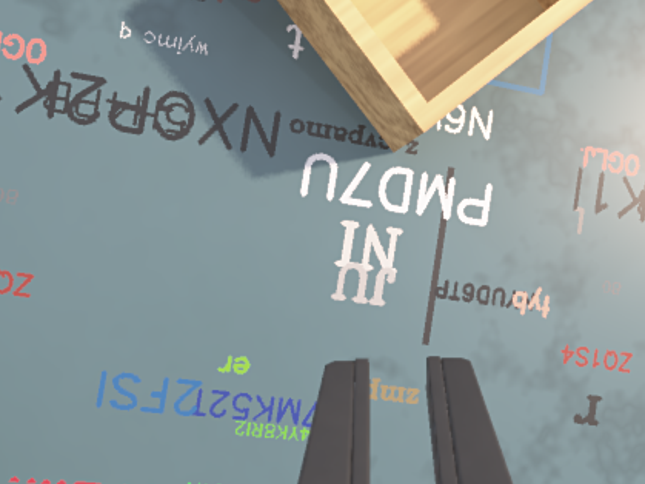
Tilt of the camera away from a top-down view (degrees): 5
